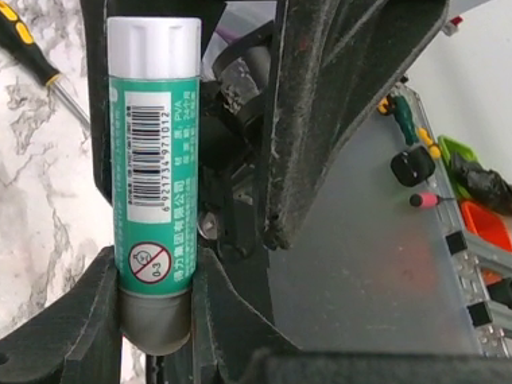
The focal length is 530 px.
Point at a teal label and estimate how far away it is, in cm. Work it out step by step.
Location: (154, 112)
Endpoints: (154, 81), (154, 295)
Size in the image = 295 − 81 = 214 px
Physical size ≈ 4.7 cm
Depth = focal length × physical size / size in the image = 530 × 4.7 / 214 = 11.6 cm
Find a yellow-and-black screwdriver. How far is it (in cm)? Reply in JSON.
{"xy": [10, 31], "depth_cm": 43.4}
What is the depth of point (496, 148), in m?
2.348
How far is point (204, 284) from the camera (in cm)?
11.2
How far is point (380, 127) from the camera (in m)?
0.830
